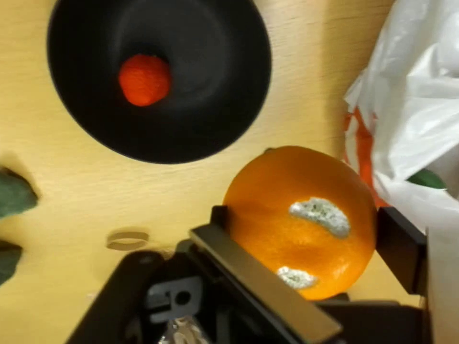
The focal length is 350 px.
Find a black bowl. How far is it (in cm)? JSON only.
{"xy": [209, 107], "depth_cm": 35.2}
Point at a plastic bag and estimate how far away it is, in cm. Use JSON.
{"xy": [429, 122], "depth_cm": 23.1}
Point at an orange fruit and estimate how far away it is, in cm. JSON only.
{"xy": [298, 222], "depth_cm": 13.9}
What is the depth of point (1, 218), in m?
0.41
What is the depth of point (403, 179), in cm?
27.2
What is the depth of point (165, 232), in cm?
48.3
